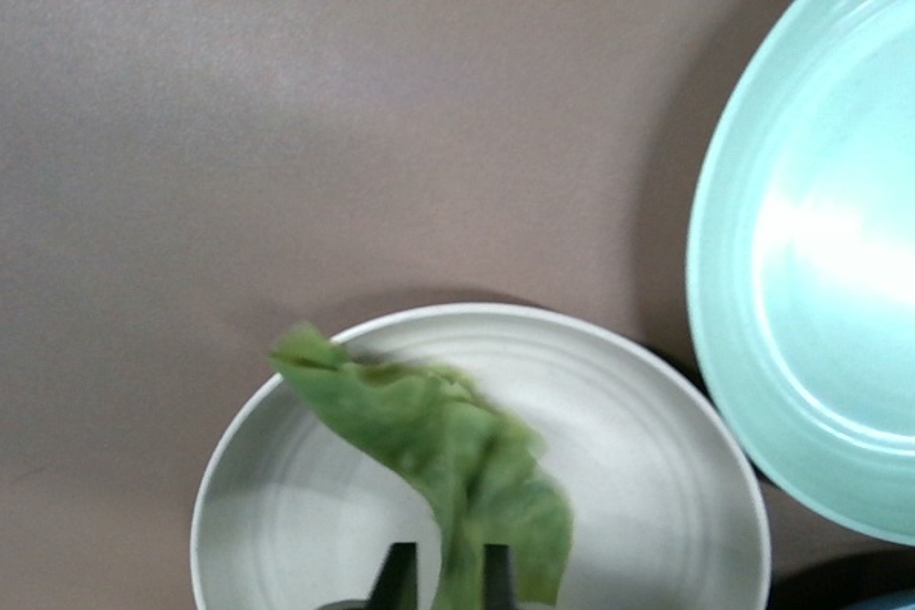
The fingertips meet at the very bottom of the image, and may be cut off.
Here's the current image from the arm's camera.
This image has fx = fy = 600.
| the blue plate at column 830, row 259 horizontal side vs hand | right |
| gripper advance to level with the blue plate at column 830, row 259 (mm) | 30 |
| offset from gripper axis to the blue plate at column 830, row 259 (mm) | 118 right; 96 up |
